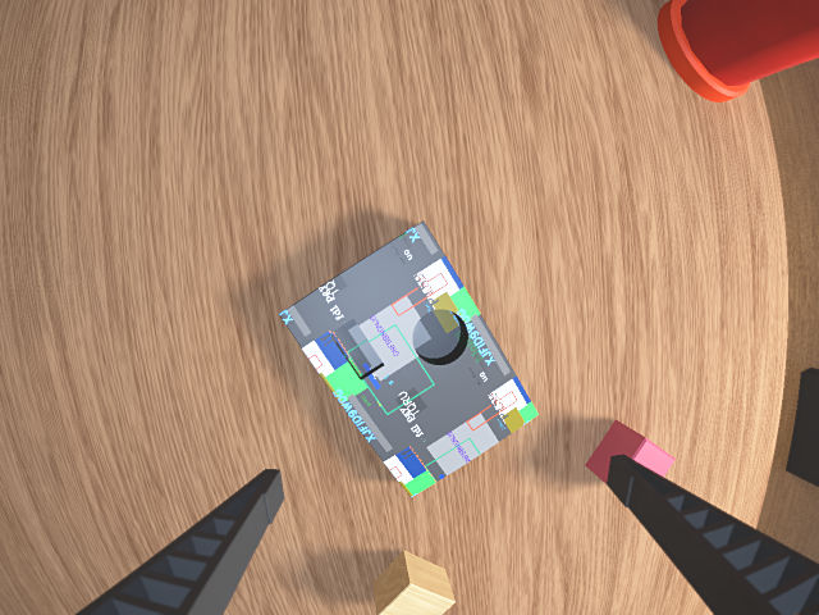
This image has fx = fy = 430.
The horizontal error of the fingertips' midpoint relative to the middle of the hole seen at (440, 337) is 32 millimetres.
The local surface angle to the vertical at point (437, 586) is 0 deg.
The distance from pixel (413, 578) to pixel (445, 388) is 118 millimetres.
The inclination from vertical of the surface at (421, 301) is 90 deg.
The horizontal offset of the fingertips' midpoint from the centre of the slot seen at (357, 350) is 35 millimetres.
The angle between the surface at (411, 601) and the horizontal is 0 deg.
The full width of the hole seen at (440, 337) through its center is 28 millimetres.
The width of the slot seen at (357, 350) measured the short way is 14 millimetres.
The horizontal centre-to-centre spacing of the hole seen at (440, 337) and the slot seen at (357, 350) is 42 millimetres.
